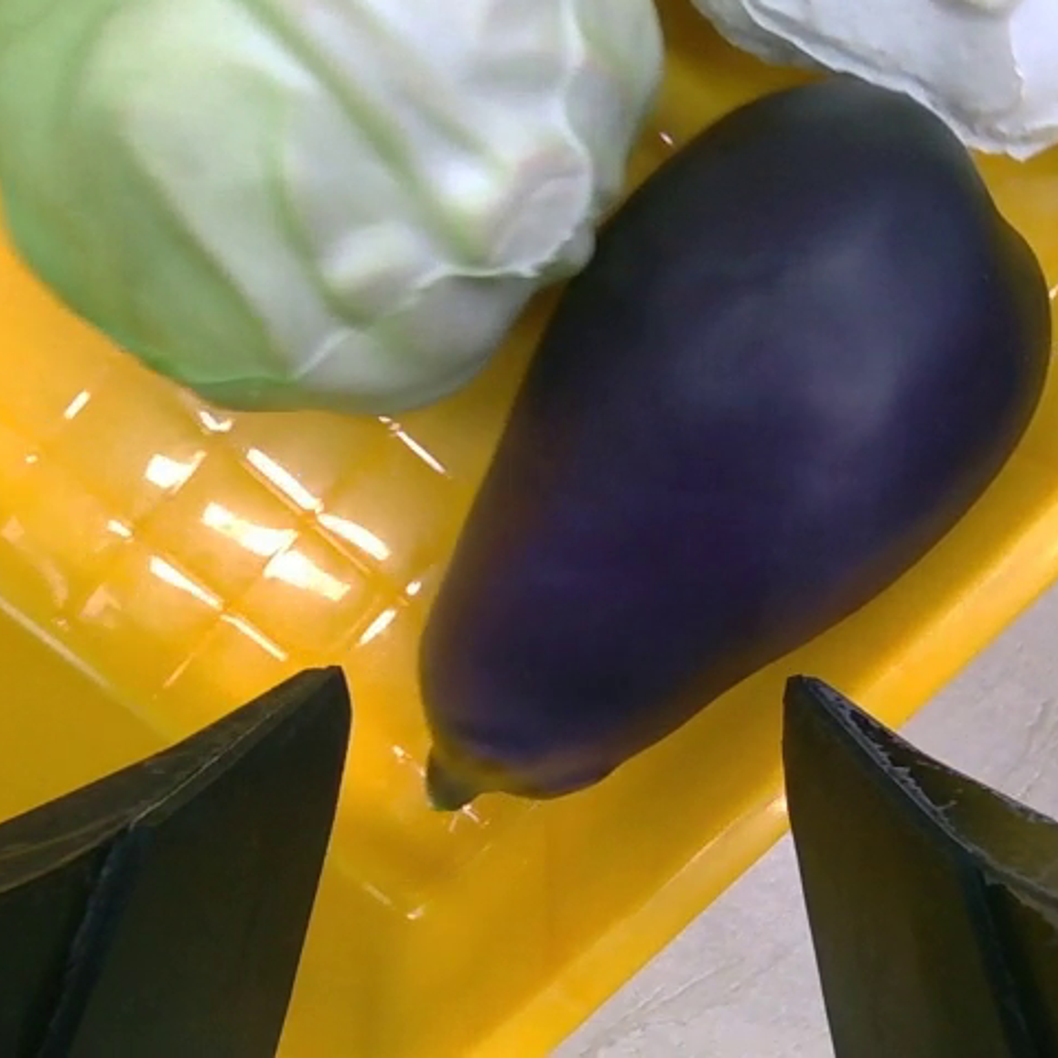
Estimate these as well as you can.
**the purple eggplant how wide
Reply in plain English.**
Roughly 6.5 cm.

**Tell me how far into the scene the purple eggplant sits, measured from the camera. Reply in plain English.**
It's 13.0 cm away.

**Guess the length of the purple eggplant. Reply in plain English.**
Around 12.4 cm long.

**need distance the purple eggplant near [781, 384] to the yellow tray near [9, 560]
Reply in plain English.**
It comes to 17.5 cm.

